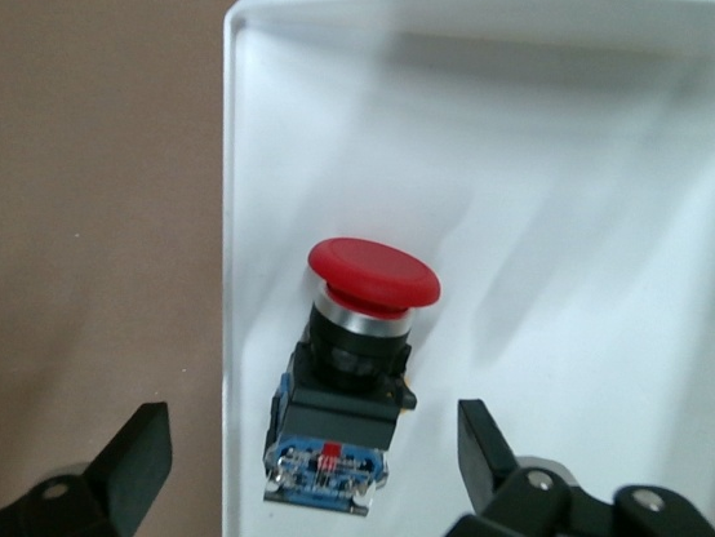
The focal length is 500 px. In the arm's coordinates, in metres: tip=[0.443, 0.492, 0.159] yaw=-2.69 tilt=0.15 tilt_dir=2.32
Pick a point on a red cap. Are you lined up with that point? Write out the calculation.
Red cap: at (373, 279)
Going straight down, the gripper lands at: (313, 411)
Error right in the picture: about 0.020 m
Error up in the picture: about 0.046 m
Picture right, in the arm's axes = (cos(yaw), sin(yaw)) = (cos(-2.69), sin(-2.69)) = (-0.900, -0.436)
Picture up, in the arm's axes = (-sin(yaw), cos(yaw)) = (0.436, -0.900)
Move = error right * picture right + error up * picture up = 0.020 * (-0.900, -0.436) + 0.046 * (0.436, -0.900) = (0.002, -0.050) m
Target = tip + move = (0.443, 0.492) + (0.002, -0.050) = (0.445, 0.442) m
Distance to move = sqrt(0.002^2 + (-0.050)^2) = 0.050 m
Lined up (within 0.02 m)? 0.050 >= 0.02, so no
